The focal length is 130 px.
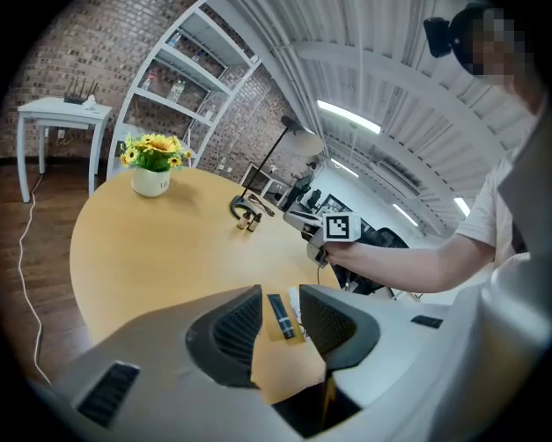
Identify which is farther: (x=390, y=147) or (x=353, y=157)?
(x=353, y=157)

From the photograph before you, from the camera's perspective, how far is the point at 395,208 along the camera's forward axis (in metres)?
4.007

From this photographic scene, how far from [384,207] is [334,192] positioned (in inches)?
80.73

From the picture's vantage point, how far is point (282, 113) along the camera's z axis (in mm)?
2588

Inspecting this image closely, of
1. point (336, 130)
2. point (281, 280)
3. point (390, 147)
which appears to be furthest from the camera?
point (336, 130)

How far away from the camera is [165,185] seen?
1.174 feet

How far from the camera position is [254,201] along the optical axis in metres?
0.814

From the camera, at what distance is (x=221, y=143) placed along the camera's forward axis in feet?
7.064

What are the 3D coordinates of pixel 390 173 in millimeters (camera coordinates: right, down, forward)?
(3064, -1271, 2767)

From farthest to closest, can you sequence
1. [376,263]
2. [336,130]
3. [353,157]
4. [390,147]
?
[353,157]
[336,130]
[390,147]
[376,263]

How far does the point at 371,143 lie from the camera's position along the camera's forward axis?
2752mm

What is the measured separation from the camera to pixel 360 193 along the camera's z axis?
14.746 ft

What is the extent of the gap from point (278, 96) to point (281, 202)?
2.880 meters

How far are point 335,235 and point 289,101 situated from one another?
137.24 inches

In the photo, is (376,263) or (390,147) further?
(390,147)

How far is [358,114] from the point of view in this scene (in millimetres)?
1499

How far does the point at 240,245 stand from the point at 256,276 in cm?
11.9

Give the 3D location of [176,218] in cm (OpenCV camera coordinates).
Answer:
(-28.5, -0.5, 33.0)

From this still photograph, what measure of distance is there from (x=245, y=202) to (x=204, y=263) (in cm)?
42.6

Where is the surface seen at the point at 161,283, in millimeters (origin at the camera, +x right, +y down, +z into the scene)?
(-210, 115, 188)

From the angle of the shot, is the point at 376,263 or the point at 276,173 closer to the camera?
the point at 376,263

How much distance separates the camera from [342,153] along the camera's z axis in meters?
4.165

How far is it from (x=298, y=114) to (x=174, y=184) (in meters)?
3.700
